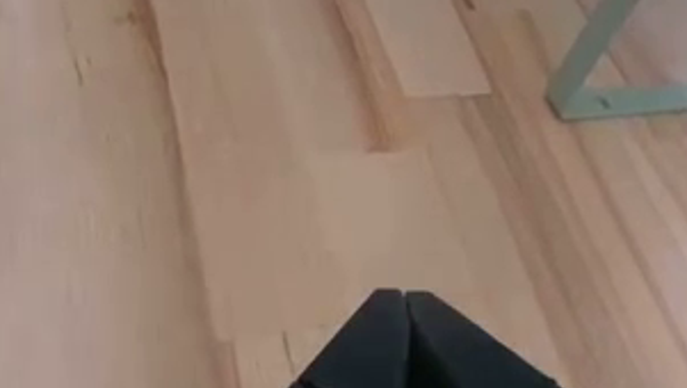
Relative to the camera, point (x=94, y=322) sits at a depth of 8.6 in.
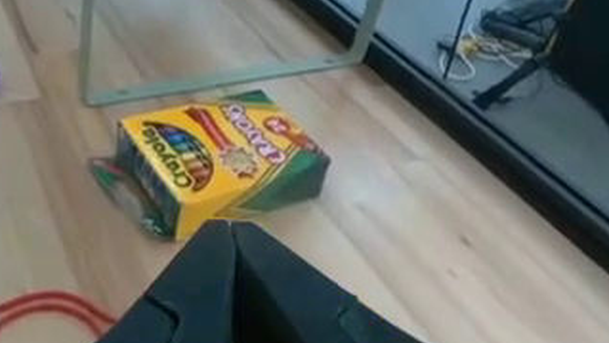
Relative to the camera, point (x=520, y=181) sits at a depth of 16.5 in.
